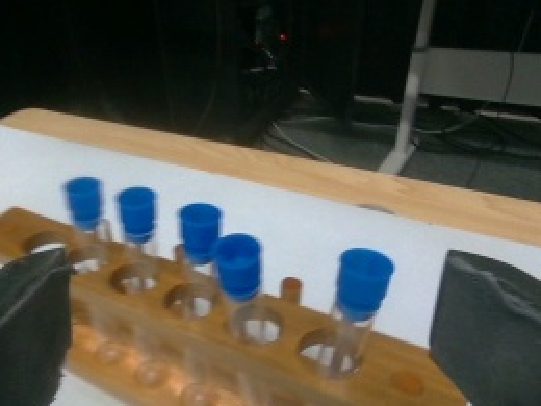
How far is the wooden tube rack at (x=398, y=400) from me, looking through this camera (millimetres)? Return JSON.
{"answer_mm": 145}
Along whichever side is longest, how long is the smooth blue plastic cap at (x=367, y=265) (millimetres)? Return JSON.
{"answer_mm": 22}
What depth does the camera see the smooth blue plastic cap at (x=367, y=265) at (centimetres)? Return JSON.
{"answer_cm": 14.2}
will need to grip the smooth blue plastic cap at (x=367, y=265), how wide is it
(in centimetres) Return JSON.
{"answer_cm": 1.4}
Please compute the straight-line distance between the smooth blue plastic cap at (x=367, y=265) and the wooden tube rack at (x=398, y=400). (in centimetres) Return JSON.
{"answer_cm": 4.5}
